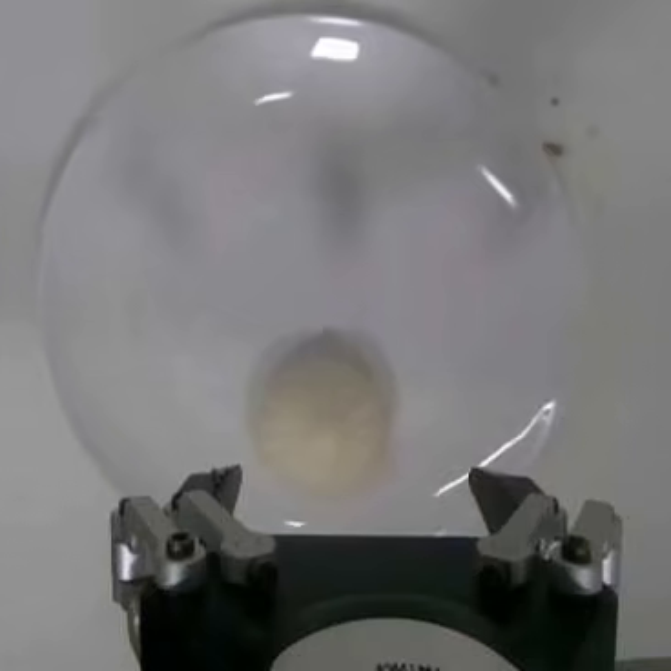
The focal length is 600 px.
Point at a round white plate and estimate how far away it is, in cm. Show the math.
Position in the image: (143, 237)
Endpoints: (41, 271), (584, 276)
Size in the image = sqrt((584 - 41)^2 + (276 - 271)^2) = 543 px
Actual size: about 33.4 cm
Depth = focal length * actual size / size in the image = 600 * 33.4 / 543 = 36.9 cm
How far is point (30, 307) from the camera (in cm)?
34.7
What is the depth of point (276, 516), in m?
0.37
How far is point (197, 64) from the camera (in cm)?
33.8
